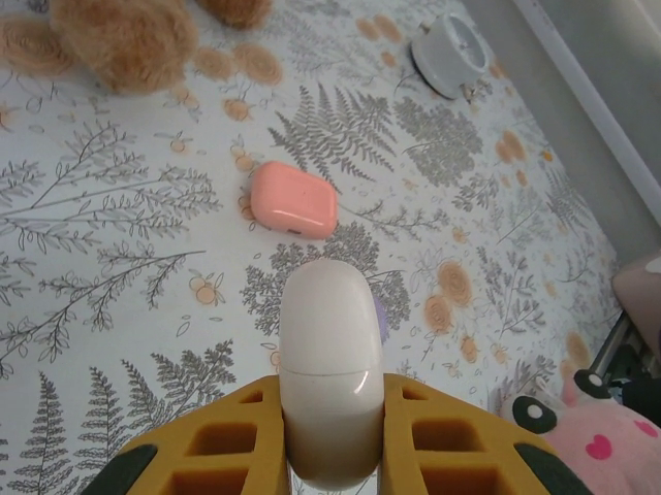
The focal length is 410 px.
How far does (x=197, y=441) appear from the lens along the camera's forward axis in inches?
2.62

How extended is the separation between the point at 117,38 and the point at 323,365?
190 mm

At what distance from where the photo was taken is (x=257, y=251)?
0.247 metres

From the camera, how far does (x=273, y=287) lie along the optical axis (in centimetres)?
24.3

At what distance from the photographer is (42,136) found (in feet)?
0.666

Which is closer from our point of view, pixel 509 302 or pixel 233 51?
pixel 233 51

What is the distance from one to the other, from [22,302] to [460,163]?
39.1 centimetres

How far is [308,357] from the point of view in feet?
0.237

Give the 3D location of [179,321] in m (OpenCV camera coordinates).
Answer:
(-0.074, 0.037, 0.205)

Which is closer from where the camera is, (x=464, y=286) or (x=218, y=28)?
(x=218, y=28)

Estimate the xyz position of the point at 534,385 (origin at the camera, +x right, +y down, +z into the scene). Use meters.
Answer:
(0.180, 0.119, 0.348)

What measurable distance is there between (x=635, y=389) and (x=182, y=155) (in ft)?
1.453

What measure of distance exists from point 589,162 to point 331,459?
767 mm

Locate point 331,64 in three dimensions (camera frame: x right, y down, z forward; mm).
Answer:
(5, -167, 369)

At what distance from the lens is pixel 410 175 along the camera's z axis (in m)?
0.368

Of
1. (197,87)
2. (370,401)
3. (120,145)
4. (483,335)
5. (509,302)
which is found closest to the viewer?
(370,401)

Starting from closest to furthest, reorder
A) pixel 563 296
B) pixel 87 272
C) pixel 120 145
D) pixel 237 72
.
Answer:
1. pixel 87 272
2. pixel 120 145
3. pixel 237 72
4. pixel 563 296

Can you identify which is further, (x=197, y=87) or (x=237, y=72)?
(x=237, y=72)

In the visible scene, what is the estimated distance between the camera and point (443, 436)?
0.070 meters

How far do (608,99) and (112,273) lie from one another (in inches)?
29.49

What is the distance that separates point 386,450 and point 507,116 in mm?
590

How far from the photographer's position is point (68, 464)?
0.522ft

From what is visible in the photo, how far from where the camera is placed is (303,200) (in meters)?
0.256
